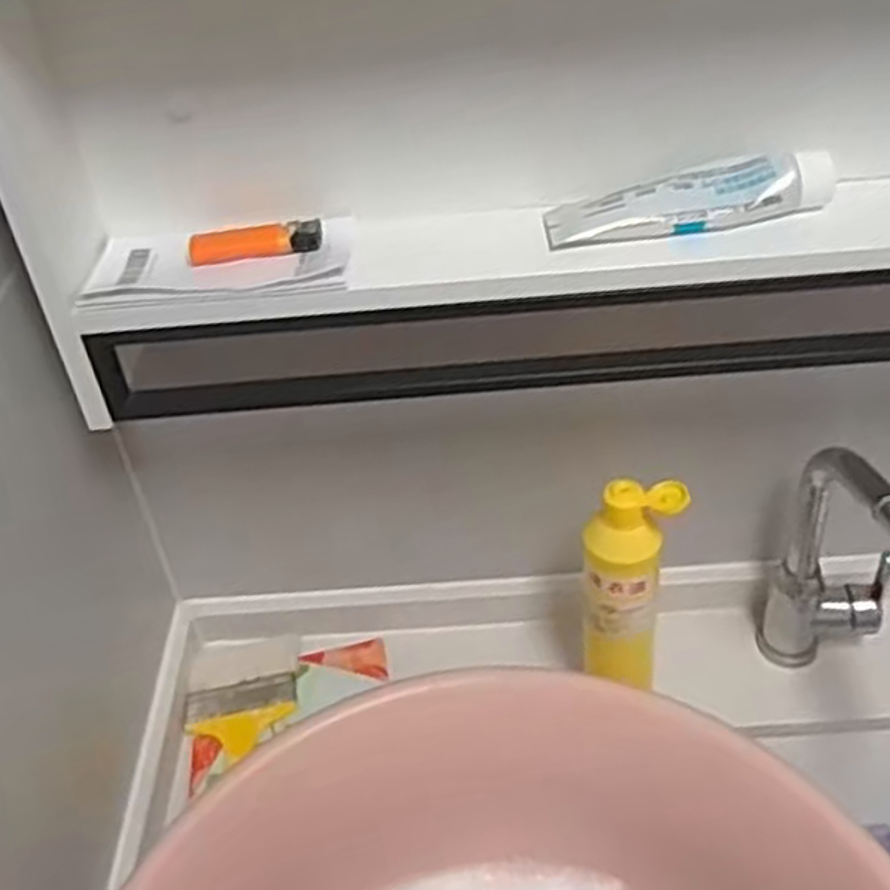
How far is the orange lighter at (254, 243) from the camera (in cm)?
60.6
